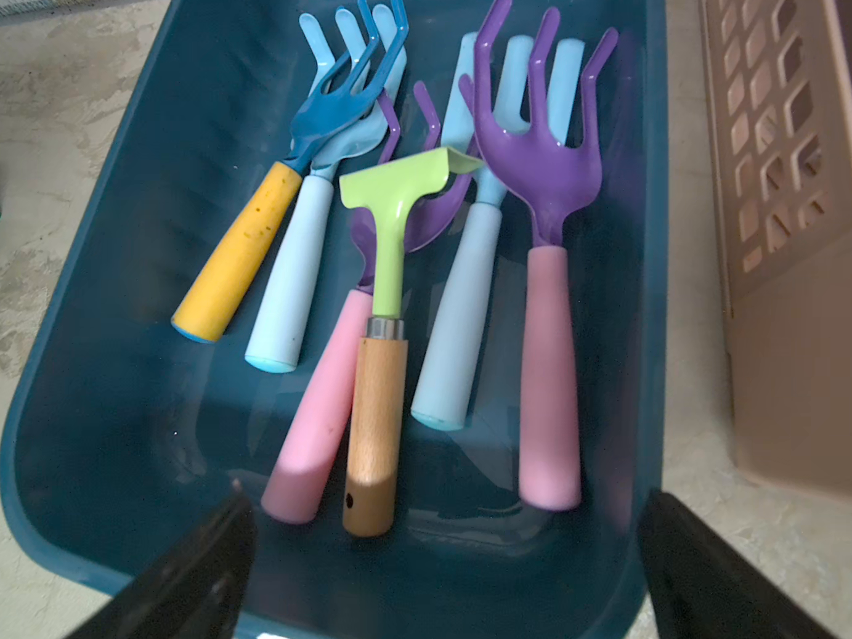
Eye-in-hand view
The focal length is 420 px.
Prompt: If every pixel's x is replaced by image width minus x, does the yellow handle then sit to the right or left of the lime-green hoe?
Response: right

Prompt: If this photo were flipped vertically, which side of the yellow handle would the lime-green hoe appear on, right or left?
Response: right

